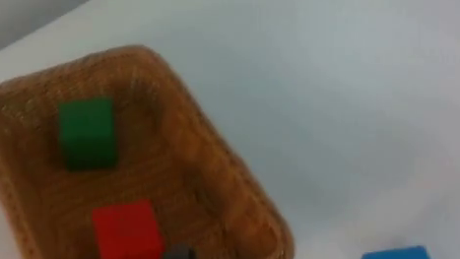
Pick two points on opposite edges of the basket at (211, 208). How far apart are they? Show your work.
True size ≈ 19.2 cm
Opposite edges: (13, 232), (230, 149)
Size in pixels = √((230 − 13)² + (232 − 149)²) = 232 px
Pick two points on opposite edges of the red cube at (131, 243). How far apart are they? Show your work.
True size ≈ 4.9 cm
Opposite edges: (98, 250), (161, 238)
Size in pixels = √((161 − 98)² + (250 − 238)²) = 64 px
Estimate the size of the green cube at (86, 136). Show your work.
True size ≈ 6.6 cm
Opposite edges: (83, 100), (90, 169)
Size in pixels = √((90 − 83)² + (169 − 100)²) = 69 px
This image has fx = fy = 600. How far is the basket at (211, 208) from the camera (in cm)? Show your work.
Distance = focal length × true size ÷ size in pixels = 600 × 19.2 ÷ 232 = 49.7 cm
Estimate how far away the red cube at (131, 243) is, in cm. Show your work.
Distance = focal length × true size ÷ size in pixels = 600 × 4.9 ÷ 64 = 45.9 cm
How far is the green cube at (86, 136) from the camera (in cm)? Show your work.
Distance = focal length × true size ÷ size in pixels = 600 × 6.6 ÷ 69 = 57.4 cm
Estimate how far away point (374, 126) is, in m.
0.62
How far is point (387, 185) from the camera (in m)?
0.57
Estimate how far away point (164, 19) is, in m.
0.75
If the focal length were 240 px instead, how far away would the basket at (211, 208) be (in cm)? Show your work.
Distance = focal length × true size ÷ size in pixels = 240 × 19.2 ÷ 232 = 19.9 cm
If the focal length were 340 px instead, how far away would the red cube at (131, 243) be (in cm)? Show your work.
Distance = focal length × true size ÷ size in pixels = 340 × 4.9 ÷ 64 = 26.0 cm
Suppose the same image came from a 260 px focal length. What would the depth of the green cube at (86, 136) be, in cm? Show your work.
Distance = focal length × true size ÷ size in pixels = 260 × 6.6 ÷ 69 = 24.9 cm
